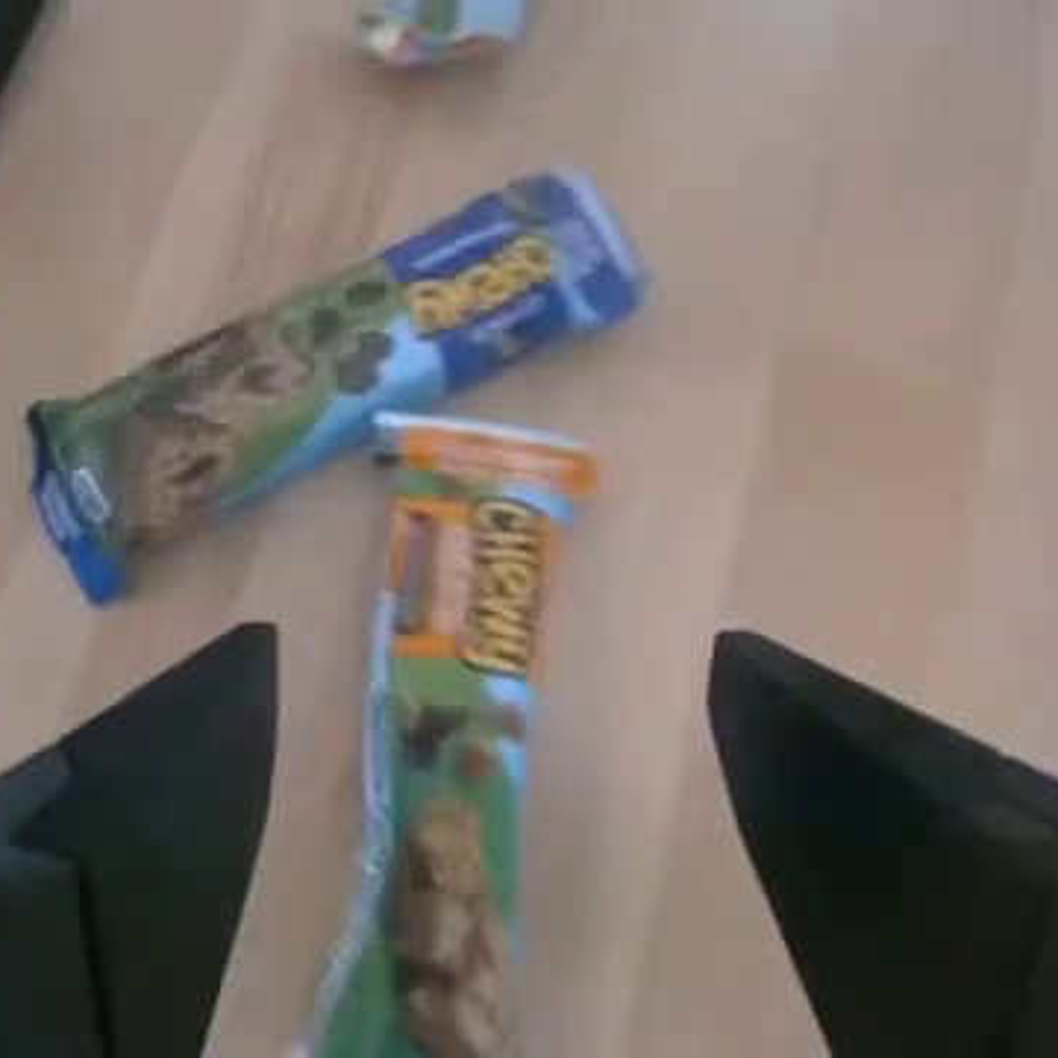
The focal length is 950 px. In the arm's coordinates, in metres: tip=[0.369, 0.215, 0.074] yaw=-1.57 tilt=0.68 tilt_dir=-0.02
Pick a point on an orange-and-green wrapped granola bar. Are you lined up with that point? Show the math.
Orange-and-green wrapped granola bar: at (454, 736)
Where the gripper would land if lowered straight down: (464, 744)
Error right in the picture ≈ -0.002 m
Error up in the picture ≈ 0.001 m
Picture right, in the arm's axes = (cos(yaw), sin(yaw)) = (cos(-1.57), sin(-1.57)) = (0.001, -1.000)
Picture up, in the arm's axes = (-sin(yaw), cos(yaw)) = (1.000, 0.001)
Move = error right × picture right + error up × picture up = -0.002 × (0.001, -1.000) + 0.001 × (1.000, 0.001) = (0.001, 0.002) m
New position = tip + move = (0.369, 0.215) + (0.001, 0.002) = (0.370, 0.217) m
Length of the move = √(0.001² + 0.002²) = 0.002 m
Lined up (within 0.02 m)? 0.002 < 0.02, so yes
